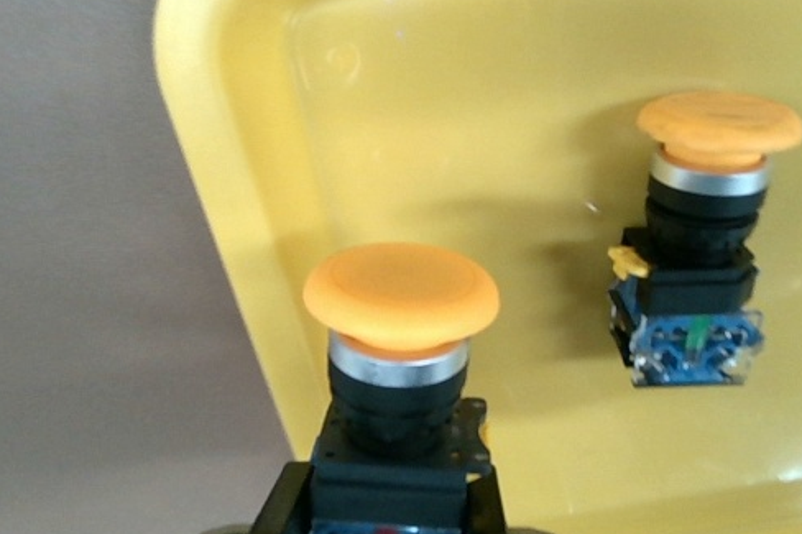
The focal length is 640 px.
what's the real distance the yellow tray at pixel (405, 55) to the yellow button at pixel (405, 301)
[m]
Measured point to point, the yellow tray at pixel (405, 55) and the yellow button at pixel (405, 301) are 0.081 m apart.
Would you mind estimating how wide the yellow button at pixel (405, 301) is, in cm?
The true width of the yellow button at pixel (405, 301) is 3.9 cm.
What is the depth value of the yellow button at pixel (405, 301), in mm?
The yellow button at pixel (405, 301) lies at roughly 123 mm from the camera.
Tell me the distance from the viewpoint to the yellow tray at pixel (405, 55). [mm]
In camera coordinates, the yellow tray at pixel (405, 55) has a depth of 171 mm.
